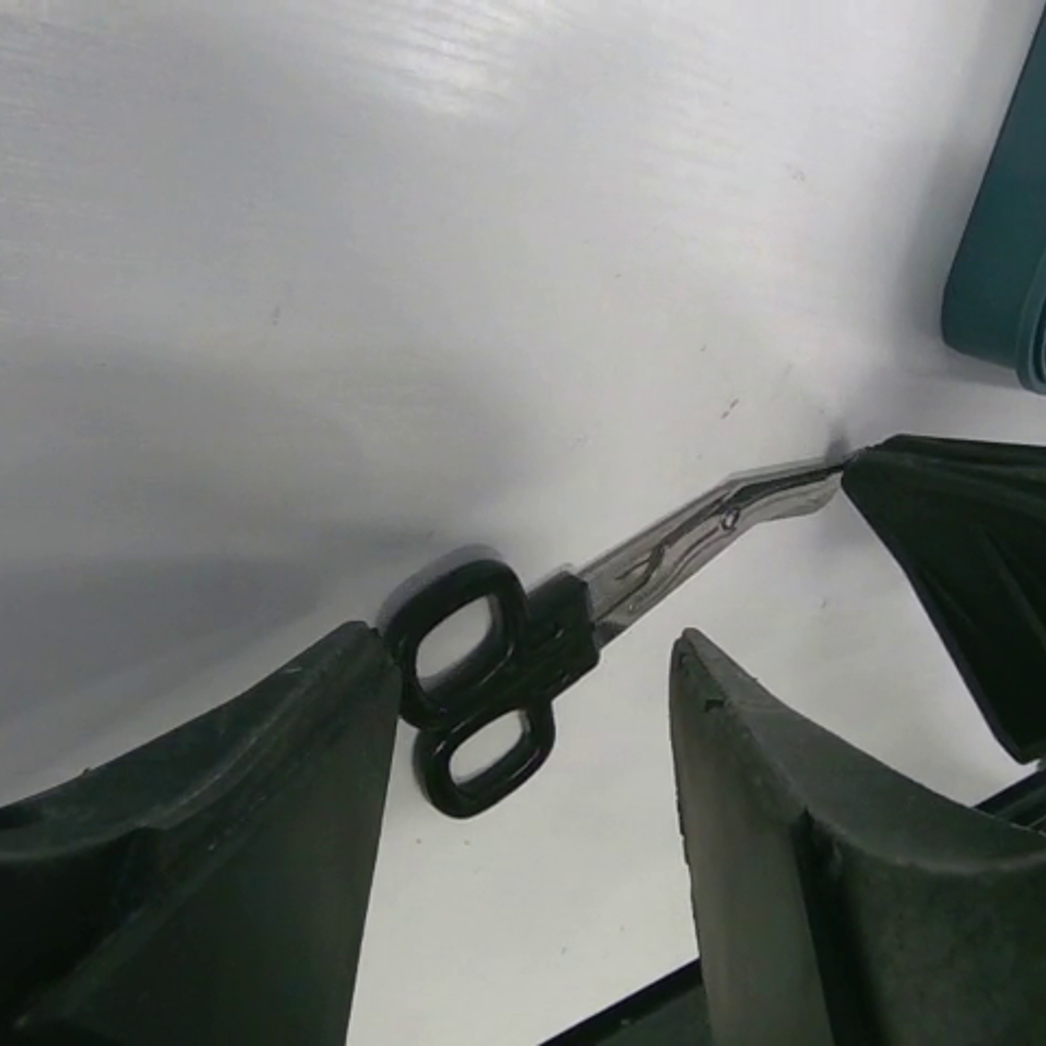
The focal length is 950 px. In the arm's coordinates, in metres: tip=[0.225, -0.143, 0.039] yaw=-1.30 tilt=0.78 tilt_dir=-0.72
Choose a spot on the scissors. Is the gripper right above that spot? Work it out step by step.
Scissors: pixel (554, 626)
Spot straight below the gripper: (418, 558)
Offset right in the image ≈ 0.030 m
Offset up in the image ≈ -0.026 m
Image right, in the arm's axes = (cos(yaw), sin(yaw)) = (cos(-1.30), sin(-1.30)) = (0.267, -0.964)
Image up, in the arm's axes = (-sin(yaw), cos(yaw)) = (0.964, 0.267)
Move = offset right × image right + offset up × image up = 0.030 × (0.267, -0.964) + (-0.026) × (0.964, 0.267) = (-0.017, -0.036) m
New position = tip + move = (0.225, -0.143) + (-0.017, -0.036) = (0.208, -0.179) m
Length of the move = √((-0.017)² + (-0.036)²) = 0.040 m
Lined up (within 0.02 m)? 0.040 ≥ 0.02, so no
